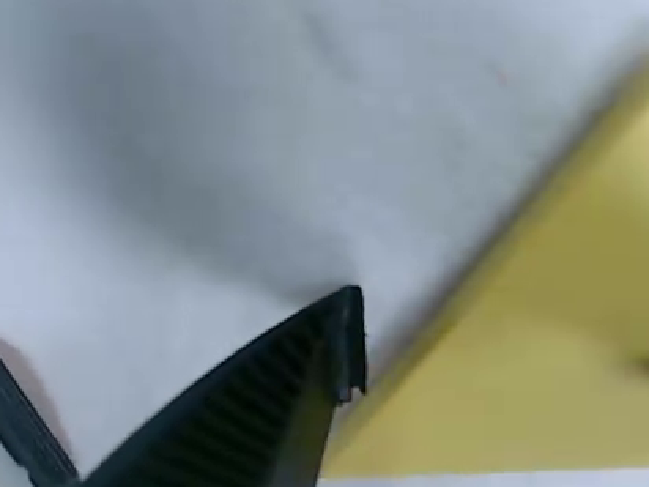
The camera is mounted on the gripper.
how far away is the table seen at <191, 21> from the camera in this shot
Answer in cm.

It's roughly 12.3 centimetres from the lens.

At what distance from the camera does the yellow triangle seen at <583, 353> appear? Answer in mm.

Looks like 136 millimetres.

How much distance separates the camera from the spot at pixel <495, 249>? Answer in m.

The depth is 0.132 metres.

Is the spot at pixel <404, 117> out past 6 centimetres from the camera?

yes

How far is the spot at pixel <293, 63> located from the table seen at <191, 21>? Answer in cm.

It comes to 1.9 centimetres.

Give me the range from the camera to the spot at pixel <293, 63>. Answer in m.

Depth: 0.122 metres.

